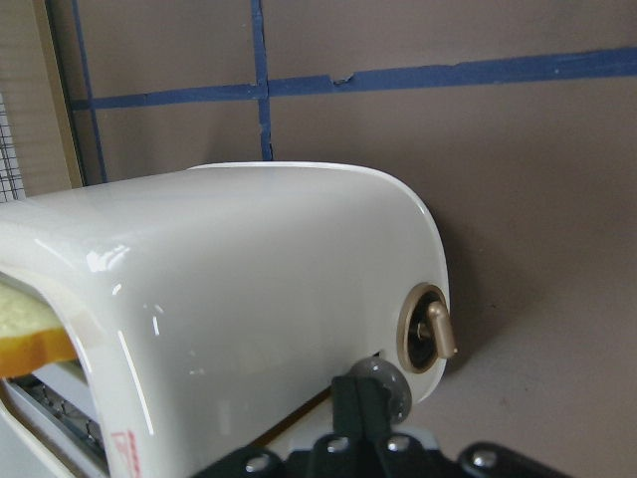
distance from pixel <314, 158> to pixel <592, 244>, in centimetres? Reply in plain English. From pixel <314, 158> to pixel <592, 244> it is 15.4 cm.
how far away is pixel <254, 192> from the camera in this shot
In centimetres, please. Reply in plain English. Pixel <254, 192> lies at roughly 18.7 cm from the camera.
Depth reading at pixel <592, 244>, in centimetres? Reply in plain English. From the lens, pixel <592, 244> is about 19.0 cm away.
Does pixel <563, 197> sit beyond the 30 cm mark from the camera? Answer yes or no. no
